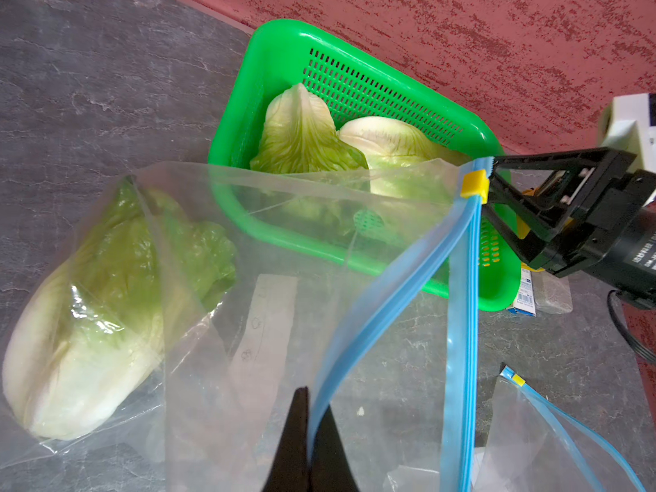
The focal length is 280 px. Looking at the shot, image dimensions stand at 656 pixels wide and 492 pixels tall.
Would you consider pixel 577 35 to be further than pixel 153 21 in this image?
Yes

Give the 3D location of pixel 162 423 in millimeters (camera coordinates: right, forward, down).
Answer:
(-151, 243, 152)

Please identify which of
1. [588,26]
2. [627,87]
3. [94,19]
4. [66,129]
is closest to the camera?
[66,129]

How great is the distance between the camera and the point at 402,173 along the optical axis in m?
0.31

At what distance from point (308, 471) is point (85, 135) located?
0.38m

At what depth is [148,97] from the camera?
32.4 cm

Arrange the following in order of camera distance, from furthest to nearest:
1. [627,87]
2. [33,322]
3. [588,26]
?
1. [627,87]
2. [588,26]
3. [33,322]

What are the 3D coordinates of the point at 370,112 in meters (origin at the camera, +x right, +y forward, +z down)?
(0.060, 0.404, -0.181)

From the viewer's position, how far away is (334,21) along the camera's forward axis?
1.416 feet

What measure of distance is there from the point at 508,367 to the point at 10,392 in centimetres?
54.8

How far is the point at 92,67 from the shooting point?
30.6 centimetres

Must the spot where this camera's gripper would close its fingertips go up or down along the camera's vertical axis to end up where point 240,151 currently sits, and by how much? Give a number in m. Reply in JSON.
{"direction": "up", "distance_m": 0.142}

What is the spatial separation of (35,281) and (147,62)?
272 millimetres

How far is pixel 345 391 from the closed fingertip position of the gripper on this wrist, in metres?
0.25

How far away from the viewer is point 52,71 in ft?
0.94

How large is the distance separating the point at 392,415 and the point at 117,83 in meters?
0.50

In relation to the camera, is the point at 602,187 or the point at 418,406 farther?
the point at 418,406

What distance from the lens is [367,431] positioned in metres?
0.32

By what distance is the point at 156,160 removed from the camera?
0.31 metres

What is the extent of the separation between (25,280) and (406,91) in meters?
0.46

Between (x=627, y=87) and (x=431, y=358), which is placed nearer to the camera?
(x=431, y=358)

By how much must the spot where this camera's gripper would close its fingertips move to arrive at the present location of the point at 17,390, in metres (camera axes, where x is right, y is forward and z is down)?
(-0.207, 0.080, 0.043)

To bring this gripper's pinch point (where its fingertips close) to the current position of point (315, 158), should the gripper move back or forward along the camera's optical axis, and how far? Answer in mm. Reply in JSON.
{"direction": "forward", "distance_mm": 175}

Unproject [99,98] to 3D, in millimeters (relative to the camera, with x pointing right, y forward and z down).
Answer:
(-264, 300, -160)

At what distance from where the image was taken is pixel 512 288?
0.34 metres

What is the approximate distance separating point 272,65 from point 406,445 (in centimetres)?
45.2

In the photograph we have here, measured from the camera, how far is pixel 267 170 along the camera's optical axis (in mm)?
272
